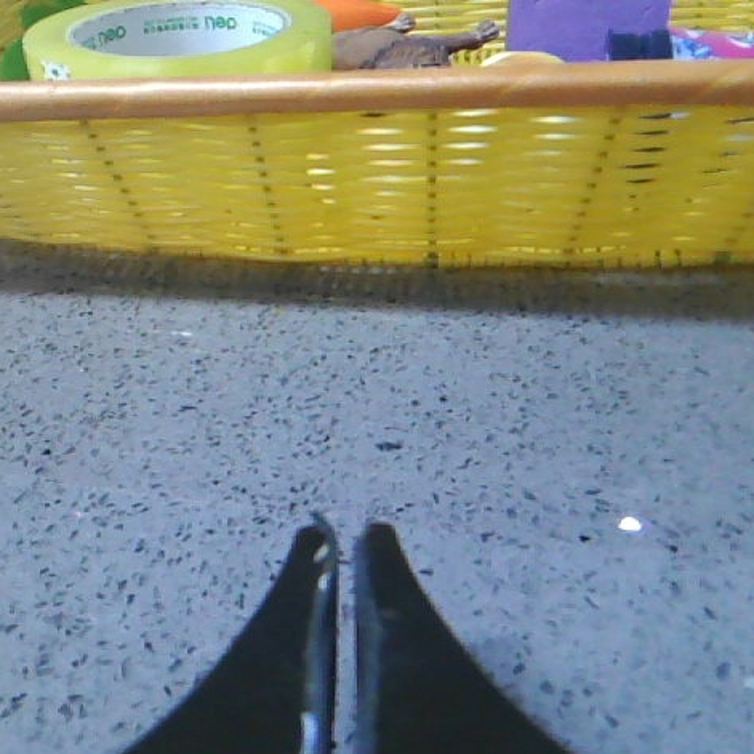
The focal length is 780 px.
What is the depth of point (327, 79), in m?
0.185
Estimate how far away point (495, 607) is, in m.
0.156
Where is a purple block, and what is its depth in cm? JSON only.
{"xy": [589, 28], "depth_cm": 30.8}
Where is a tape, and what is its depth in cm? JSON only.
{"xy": [175, 37], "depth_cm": 32.7}
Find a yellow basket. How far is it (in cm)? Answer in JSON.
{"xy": [349, 175], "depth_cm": 21.1}
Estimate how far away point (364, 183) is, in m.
0.213
